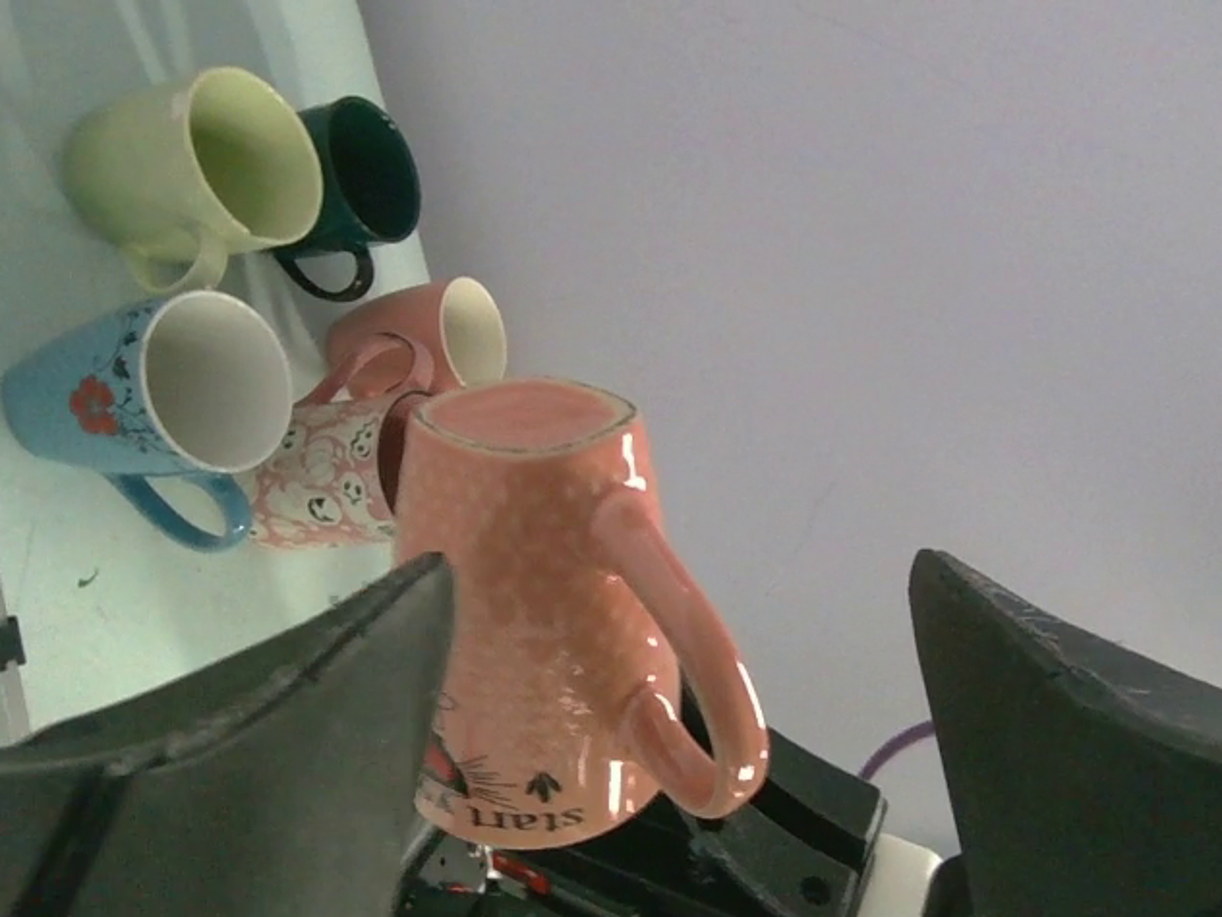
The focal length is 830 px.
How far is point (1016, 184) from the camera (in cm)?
62.0
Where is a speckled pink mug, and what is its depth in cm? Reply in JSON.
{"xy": [526, 474], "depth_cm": 15.7}
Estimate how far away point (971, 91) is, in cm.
60.7
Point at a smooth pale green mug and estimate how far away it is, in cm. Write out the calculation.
Location: (190, 163)
Opposite edges: (95, 229), (301, 119)
Size in pixels = sqrt((301 - 95)**2 + (229 - 119)**2) = 234 px
Physical size ~ 11.8 cm
Distance = focal length * physical size / size in pixels = 830 * 11.8 / 234 = 41.9 cm
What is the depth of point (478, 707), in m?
0.169
